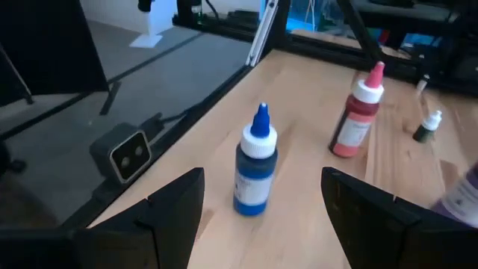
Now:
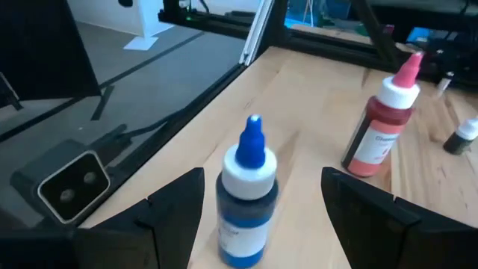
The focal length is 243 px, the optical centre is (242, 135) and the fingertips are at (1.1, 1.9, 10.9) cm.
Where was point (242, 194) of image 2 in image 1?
[253, 154]
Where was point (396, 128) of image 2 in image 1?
[368, 119]
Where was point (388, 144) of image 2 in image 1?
[363, 131]
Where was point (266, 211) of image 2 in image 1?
[269, 168]
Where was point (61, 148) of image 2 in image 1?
[120, 127]
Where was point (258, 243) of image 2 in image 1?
[263, 195]
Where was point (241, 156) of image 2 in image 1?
[254, 129]
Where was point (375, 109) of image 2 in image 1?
[352, 103]
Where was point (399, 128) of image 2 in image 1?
[370, 119]
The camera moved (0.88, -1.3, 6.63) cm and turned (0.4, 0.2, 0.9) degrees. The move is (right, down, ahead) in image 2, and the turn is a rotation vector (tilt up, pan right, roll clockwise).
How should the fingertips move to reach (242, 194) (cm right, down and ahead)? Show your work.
In image 1: (253, 154)
Lens distortion: small
Without the rotation = (253, 154) rotated by (-0.4, -0.2, -0.9) degrees = (252, 156)
Disparity in y = 156 - 194 = -38 px
Pixels from centre = 156 - 135 = 21 px
Depth = (focal length · move down - pixels from centre · move ahead) / disparity = (243 · (-1.3) - 21 · 6.63) / (-38) = (-315.9 - 139.23) / (-38) = -455.13 / (-38) = 12.0 cm
Right of the camera = (x - centre x) · depth / focal length = (242 - 242) · 12.0 / 243 = 0.0 cm
Down from the camera = (y - centre y) · depth / focal length = (194 - 135) · 12.0 / 243 = 2.9 cm
From the fingertips = (right, down, depth) - fingertips = (0.0, 2.9, 12.0) - (1.1, 1.9, 10.9) = (-1.1, 1.0, 1.1) cm
If I closed now, would that point be between the fingertips? maybe
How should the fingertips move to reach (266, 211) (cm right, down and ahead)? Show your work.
In image 1: (269, 168)
Lens distortion: small
Without the rotation = (269, 168) rotated by (-0.4, -0.2, -0.9) degrees = (269, 169)
Disparity in y = 169 - 211 = -42 px
Pixels from centre = 169 - 135 = 34 px
Depth = (focal length · move down - pixels from centre · move ahead) / disparity = (243 · (-1.3) - 34 · 6.63) / (-42) = (-315.9 - 225.42) / (-42) = -541.32 / (-42) = 12.9 cm
Right of the camera = (x - centre x) · depth / focal length = (266 - 242) · 12.9 / 243 = 1.3 cm
Down from the camera = (y - centre y) · depth / focal length = (211 - 135) · 12.9 / 243 = 4.0 cm
From the fingertips = (right, down, depth) - fingertips = (1.3, 4.0, 12.9) - (1.1, 1.9, 10.9) = (0.2, 2.1, 2.0) cm
If I closed now, would that point be between the fingertips? no
